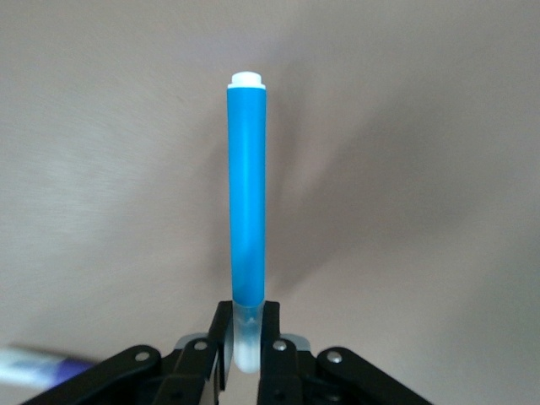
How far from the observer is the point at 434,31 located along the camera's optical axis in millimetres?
183

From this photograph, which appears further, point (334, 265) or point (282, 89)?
point (334, 265)

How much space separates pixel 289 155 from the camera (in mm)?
188

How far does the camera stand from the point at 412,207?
0.666 ft

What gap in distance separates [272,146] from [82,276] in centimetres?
13.4

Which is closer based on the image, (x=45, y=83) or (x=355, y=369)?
(x=355, y=369)

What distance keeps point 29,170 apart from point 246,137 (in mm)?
132

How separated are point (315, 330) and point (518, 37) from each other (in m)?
0.21

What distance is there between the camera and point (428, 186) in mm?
201

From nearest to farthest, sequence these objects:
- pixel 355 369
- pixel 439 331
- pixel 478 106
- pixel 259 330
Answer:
pixel 355 369
pixel 259 330
pixel 478 106
pixel 439 331

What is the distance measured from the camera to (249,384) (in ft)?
0.71

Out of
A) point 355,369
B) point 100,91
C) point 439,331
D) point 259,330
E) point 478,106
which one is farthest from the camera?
point 439,331

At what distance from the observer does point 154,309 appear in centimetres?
19.8

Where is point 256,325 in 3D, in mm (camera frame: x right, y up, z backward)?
(-7, -55, -146)

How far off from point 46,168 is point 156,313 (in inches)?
4.05

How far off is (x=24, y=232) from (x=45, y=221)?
1.3 cm

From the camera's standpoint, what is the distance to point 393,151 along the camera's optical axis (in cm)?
19.4

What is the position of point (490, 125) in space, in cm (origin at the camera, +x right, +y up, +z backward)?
(13.4, 4.8, -19.8)

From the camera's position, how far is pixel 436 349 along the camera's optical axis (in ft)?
0.75

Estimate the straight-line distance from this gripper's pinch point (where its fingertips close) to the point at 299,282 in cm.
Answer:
5.0

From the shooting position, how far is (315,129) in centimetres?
18.6

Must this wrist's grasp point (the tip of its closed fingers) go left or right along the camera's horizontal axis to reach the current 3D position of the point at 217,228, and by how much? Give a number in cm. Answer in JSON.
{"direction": "left", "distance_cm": 2.1}

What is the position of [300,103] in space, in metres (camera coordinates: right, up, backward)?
(0.016, 0.056, -0.182)

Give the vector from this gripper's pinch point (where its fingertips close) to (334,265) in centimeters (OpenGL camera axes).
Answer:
(5.0, 2.1, -4.1)

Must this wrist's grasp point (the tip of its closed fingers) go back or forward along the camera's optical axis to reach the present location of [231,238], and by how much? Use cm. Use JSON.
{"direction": "back", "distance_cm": 2.5}

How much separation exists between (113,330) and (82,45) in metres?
0.16
